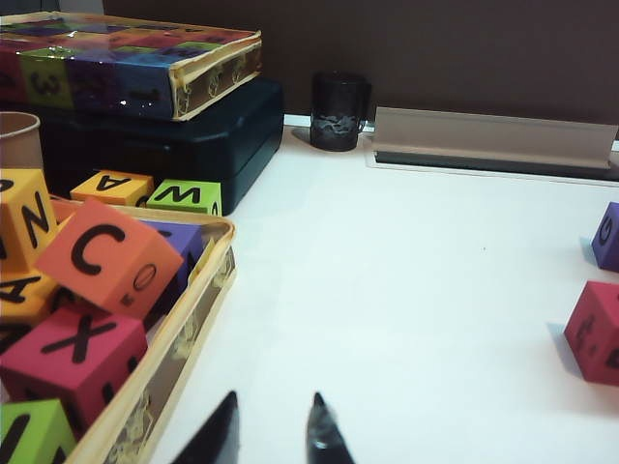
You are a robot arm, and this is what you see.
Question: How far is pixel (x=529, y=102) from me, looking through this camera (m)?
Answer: 0.684

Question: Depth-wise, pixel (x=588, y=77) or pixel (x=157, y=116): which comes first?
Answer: pixel (x=157, y=116)

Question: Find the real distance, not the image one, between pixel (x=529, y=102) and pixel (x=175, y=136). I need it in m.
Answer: 0.549

